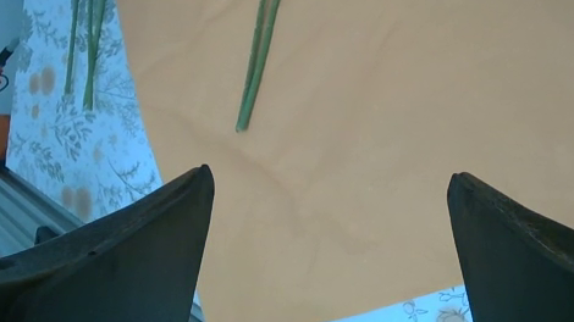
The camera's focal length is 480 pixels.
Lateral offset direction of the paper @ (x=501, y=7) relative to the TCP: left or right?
Right.
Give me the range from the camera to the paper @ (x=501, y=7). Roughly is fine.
About 29 centimeters.
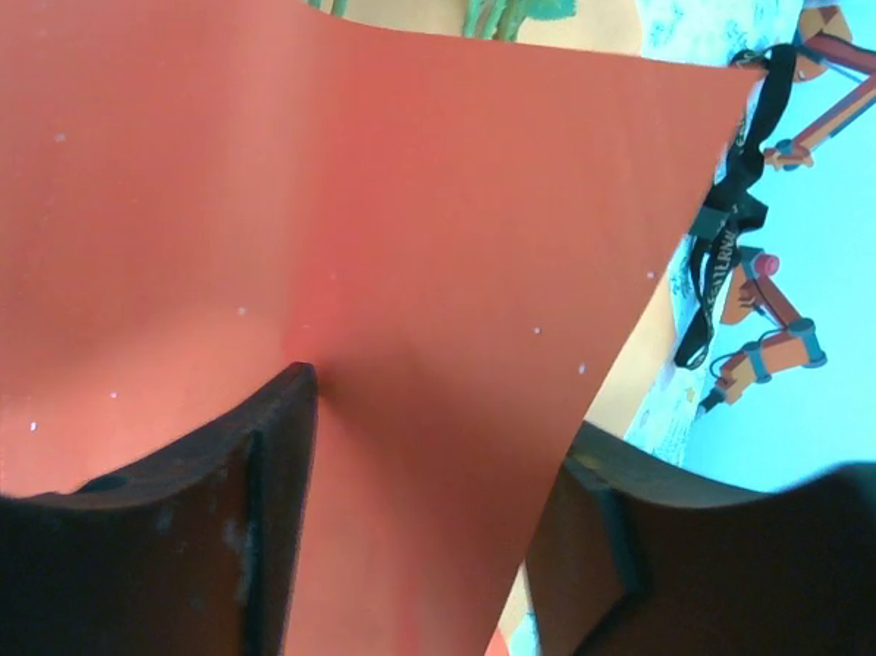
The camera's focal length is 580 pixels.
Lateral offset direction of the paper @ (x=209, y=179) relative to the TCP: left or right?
Left.
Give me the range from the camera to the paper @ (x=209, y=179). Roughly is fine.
About 17 centimeters.
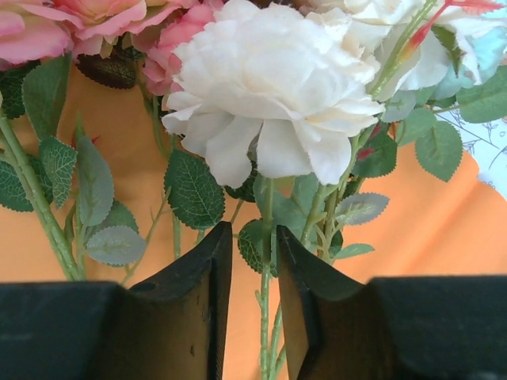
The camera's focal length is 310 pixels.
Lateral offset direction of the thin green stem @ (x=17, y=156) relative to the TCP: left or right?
Left.
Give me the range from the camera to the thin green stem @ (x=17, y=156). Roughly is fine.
About 13 centimeters.
